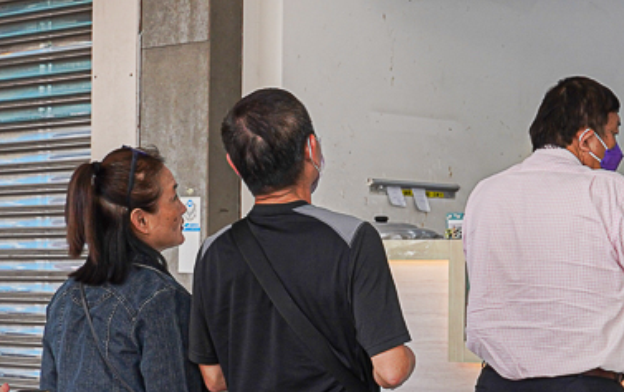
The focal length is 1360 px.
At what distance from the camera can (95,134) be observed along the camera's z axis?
513cm

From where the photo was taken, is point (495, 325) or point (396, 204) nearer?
point (495, 325)

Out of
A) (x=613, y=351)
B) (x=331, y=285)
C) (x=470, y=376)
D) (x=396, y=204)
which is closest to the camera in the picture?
(x=331, y=285)

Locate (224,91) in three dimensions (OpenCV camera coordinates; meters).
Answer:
(-0.30, -0.36, 4.70)

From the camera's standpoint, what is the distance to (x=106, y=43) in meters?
5.10

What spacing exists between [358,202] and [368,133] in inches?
10.5

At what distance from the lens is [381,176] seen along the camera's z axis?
4981 mm

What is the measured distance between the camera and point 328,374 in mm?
2827

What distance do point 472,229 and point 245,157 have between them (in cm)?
103

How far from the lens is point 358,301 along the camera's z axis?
281 centimetres

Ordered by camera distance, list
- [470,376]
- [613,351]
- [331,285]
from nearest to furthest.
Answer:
[331,285] < [613,351] < [470,376]

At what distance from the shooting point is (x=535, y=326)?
11.6 ft

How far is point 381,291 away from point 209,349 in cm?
48

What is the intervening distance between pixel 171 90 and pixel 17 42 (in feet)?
3.45

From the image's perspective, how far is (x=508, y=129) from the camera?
555 cm

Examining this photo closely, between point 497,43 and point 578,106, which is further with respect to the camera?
point 497,43

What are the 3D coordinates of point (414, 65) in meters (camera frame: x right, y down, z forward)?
(0.39, -0.50, 5.15)

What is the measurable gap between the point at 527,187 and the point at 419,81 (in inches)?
63.6

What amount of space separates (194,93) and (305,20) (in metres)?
0.47

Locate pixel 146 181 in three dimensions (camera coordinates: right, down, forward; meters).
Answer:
(-0.39, -0.04, 3.26)

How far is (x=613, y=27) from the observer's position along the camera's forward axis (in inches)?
239

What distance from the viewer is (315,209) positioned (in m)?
2.94
